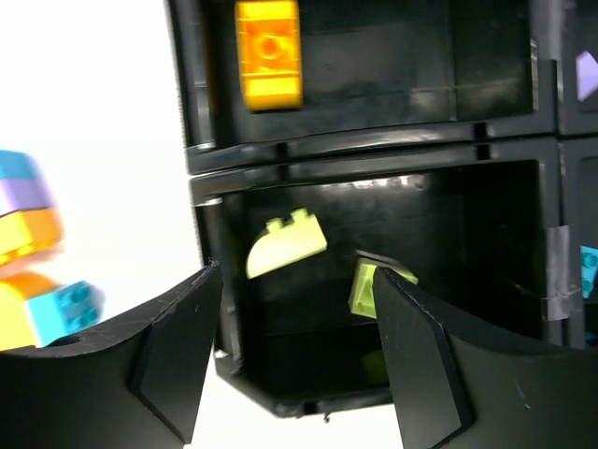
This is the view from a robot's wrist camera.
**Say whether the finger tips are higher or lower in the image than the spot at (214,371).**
higher

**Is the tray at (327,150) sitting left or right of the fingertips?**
right

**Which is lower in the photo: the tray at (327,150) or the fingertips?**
the fingertips

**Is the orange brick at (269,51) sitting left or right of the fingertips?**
left

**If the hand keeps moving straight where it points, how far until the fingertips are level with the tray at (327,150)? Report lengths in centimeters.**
4.7

